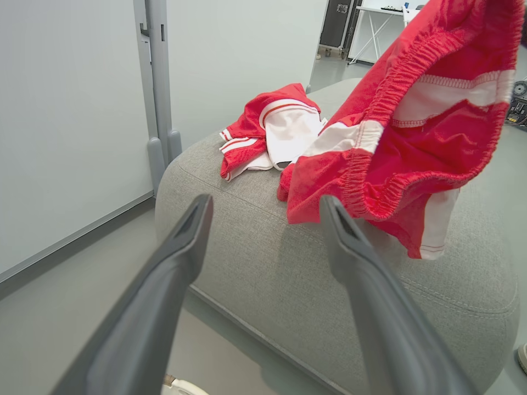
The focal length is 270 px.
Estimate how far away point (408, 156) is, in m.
0.226
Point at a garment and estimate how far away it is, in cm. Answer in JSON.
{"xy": [405, 143], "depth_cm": 22.8}
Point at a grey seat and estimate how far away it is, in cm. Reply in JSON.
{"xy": [266, 281], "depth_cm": 37.1}
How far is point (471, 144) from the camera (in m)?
0.188
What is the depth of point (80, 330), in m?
0.504
